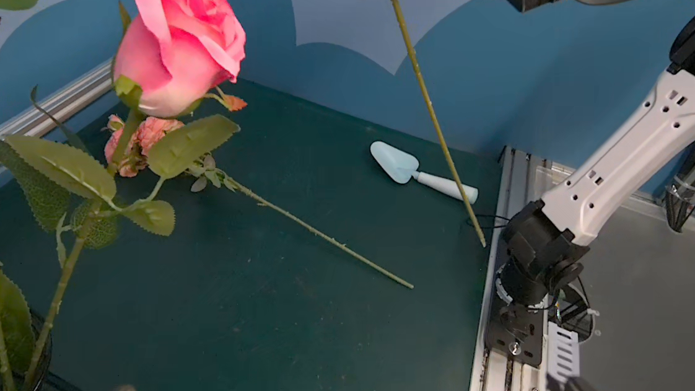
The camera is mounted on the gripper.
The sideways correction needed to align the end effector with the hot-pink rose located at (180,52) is 6.3 centimetres to the left.
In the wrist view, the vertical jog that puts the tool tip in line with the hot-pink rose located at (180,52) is 4.9 centimetres up.
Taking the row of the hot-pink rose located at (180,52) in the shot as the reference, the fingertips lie below it.
